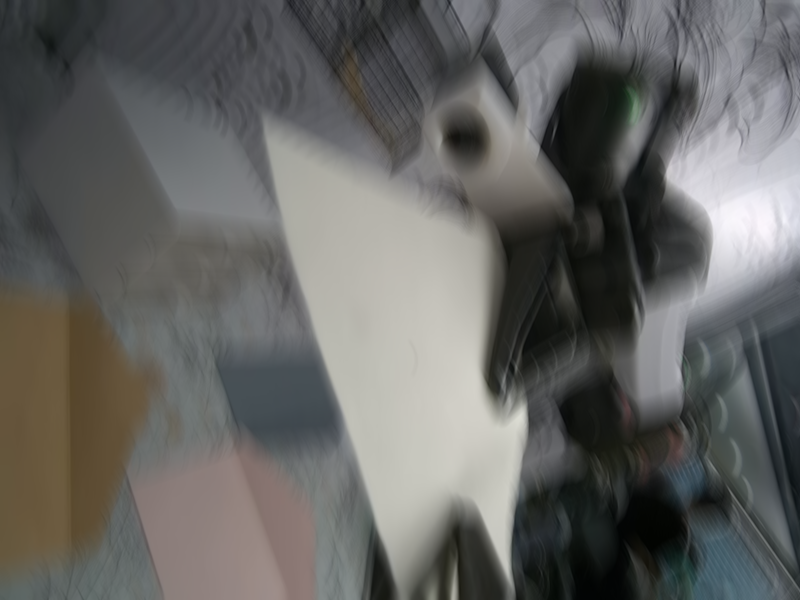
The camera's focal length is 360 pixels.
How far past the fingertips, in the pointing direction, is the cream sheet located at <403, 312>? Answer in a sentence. In the pointing direction, the distance still to close between the jaws and the cream sheet located at <403, 312> is 1.8 cm.
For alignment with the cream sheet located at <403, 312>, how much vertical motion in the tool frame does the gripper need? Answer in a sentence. In the gripper frame, the cream sheet located at <403, 312>'s up/down displacement from the approach line is 5.0 cm up.
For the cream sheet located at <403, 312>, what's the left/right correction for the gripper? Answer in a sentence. Compared with the fingertips, the cream sheet located at <403, 312> sits off to the side by 0.8 cm to the left.
